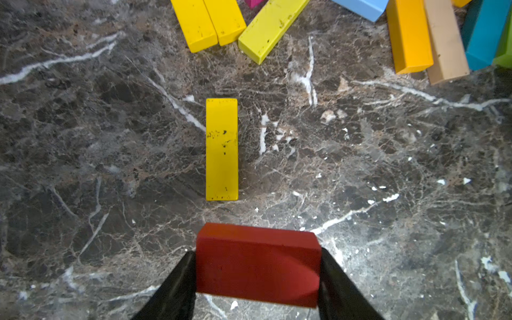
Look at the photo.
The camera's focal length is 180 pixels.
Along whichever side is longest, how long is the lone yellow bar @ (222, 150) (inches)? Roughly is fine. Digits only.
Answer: 4
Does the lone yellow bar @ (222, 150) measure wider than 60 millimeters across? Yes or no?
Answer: No.
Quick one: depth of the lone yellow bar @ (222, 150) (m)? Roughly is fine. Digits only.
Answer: 0.17
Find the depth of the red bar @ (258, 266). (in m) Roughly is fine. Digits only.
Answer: 0.09
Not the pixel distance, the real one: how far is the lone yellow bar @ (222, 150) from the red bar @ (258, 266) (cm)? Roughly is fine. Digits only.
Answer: 10
